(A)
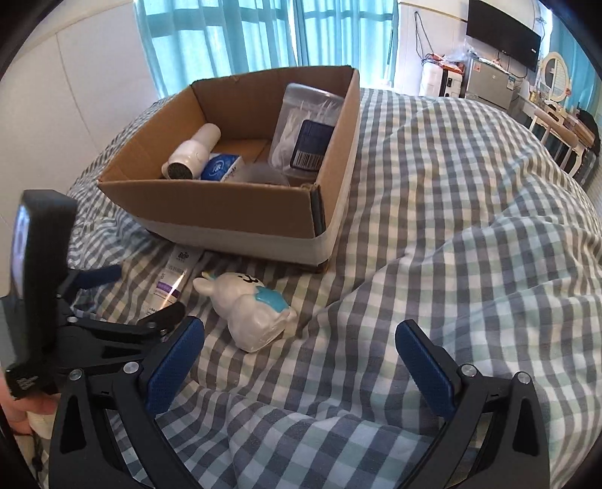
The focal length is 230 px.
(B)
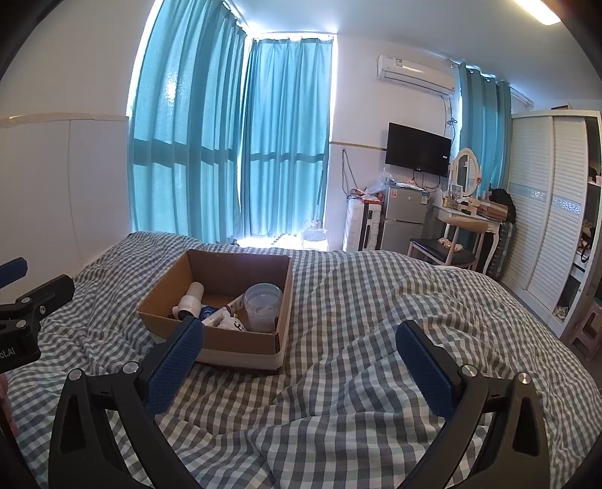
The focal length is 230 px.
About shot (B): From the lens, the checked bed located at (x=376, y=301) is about 40.0 cm away.
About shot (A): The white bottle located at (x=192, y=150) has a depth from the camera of 21.6 cm.
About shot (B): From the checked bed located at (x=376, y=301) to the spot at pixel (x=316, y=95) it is 235.4 cm.
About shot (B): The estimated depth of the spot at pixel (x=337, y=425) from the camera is 17.7 cm.
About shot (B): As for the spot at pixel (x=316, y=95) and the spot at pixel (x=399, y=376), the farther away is the spot at pixel (x=316, y=95).
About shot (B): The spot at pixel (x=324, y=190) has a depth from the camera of 232.3 cm.
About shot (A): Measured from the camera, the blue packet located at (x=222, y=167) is 24.1 cm away.
